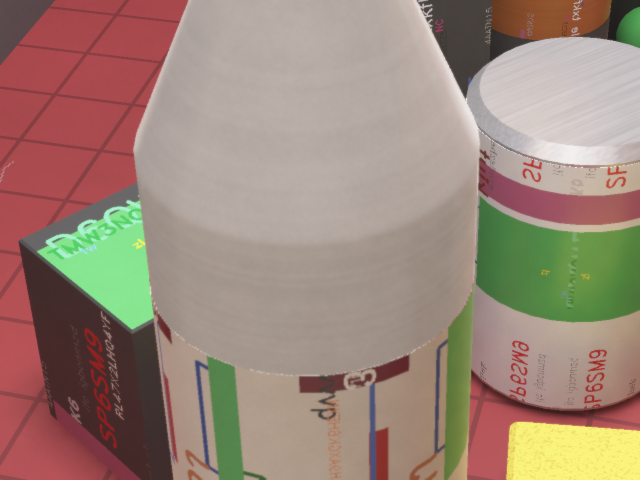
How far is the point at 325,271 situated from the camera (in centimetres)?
31.7

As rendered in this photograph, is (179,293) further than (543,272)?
No

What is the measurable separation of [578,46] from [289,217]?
0.769ft

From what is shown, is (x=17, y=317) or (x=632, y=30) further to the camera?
(x=632, y=30)

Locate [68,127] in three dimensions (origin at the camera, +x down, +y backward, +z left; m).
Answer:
(-0.050, -0.690, 0.112)

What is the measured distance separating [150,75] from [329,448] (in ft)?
1.323

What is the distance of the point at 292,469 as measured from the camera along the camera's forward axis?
0.352m

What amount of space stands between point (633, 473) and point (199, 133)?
0.220m

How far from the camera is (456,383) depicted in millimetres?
362

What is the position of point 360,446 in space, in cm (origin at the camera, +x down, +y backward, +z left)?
(4.6, -34.9, -0.9)

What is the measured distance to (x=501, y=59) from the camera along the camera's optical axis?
1.683 ft

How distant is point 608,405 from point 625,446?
51mm

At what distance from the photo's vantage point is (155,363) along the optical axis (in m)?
0.472

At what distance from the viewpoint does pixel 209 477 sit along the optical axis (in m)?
0.367

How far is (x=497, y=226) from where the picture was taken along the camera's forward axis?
500 millimetres

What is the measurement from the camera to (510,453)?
0.484 metres

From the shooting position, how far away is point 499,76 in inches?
19.86

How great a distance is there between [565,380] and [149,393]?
143 mm

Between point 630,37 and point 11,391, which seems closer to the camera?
point 11,391

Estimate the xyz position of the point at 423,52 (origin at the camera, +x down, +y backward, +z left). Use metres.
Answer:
(-0.038, -0.319, -0.021)

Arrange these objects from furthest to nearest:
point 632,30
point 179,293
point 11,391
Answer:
point 632,30 > point 11,391 > point 179,293

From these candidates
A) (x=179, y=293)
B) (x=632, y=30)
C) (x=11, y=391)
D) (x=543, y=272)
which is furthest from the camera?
(x=632, y=30)

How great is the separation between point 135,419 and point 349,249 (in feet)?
0.621
